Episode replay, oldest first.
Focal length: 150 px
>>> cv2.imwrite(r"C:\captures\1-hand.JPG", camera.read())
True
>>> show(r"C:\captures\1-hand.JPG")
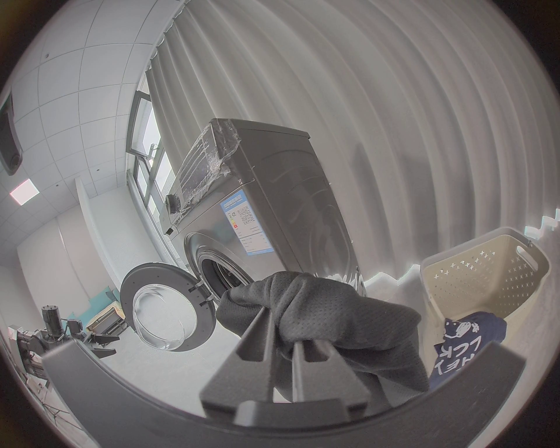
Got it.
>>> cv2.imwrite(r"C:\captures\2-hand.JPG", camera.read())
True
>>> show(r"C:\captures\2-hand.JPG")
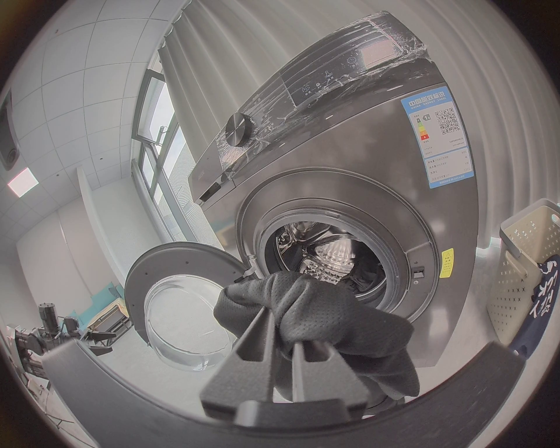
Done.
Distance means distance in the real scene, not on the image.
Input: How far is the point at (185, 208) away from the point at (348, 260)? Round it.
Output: 265 centimeters
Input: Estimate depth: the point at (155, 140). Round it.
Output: 183 centimeters
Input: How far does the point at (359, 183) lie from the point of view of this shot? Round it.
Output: 19 centimeters
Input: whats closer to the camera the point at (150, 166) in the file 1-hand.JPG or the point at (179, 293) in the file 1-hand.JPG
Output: The point at (179, 293) in the file 1-hand.JPG
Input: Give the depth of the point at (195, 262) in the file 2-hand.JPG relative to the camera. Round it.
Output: 36 centimeters
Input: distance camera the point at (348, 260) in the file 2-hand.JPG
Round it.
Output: 58 centimeters
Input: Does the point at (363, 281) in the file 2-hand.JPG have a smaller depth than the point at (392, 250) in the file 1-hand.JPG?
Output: Yes
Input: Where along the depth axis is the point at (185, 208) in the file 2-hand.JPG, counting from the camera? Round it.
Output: 235 centimeters
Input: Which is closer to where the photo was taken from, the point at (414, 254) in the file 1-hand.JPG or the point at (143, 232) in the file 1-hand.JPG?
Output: The point at (414, 254) in the file 1-hand.JPG
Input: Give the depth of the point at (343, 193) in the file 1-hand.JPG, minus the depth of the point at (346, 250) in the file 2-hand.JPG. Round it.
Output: 10 centimeters
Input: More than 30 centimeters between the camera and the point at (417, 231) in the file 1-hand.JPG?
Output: Yes
